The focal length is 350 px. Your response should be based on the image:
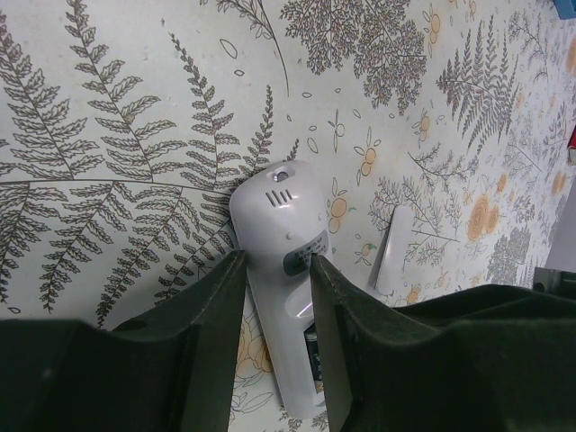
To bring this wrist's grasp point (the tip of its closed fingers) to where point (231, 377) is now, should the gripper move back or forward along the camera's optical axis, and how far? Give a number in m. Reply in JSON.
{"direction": "back", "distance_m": 0.044}

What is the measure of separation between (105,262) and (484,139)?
311 millimetres

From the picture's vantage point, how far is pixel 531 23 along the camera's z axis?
31.3 centimetres

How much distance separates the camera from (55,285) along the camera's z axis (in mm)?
110

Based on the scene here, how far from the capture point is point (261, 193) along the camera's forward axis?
13.8 cm

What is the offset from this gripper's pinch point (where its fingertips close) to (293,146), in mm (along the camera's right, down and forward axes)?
(7, -51, 13)

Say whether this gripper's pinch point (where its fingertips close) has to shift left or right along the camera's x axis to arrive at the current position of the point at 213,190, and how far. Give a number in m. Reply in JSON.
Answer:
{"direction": "left", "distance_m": 0.025}

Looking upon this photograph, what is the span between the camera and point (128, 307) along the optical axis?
12.7cm

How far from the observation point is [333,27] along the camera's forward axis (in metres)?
0.161

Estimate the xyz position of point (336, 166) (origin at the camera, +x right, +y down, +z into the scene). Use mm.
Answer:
(29, -28, 184)

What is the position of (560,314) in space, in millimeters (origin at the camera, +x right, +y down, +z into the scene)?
(108, 37, 135)

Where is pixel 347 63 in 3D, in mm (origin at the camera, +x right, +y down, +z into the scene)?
(33, -77, 173)

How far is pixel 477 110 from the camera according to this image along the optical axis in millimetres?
281

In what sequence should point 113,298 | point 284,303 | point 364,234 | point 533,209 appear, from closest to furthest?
1. point 113,298
2. point 284,303
3. point 364,234
4. point 533,209

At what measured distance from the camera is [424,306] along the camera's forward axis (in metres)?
0.166

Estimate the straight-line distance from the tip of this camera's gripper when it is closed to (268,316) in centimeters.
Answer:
2.9

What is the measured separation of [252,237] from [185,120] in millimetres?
51

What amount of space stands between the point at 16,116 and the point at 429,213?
10.00 inches

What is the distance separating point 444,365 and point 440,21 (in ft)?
0.800

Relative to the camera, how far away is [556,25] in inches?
14.17

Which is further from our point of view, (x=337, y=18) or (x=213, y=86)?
(x=337, y=18)

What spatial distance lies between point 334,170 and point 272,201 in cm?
5.8

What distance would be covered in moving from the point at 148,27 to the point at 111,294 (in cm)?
9.0

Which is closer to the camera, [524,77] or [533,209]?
[524,77]

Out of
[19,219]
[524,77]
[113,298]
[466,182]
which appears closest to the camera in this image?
[19,219]

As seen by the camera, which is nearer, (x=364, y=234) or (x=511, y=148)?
(x=364, y=234)

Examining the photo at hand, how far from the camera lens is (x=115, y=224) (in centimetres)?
11.8
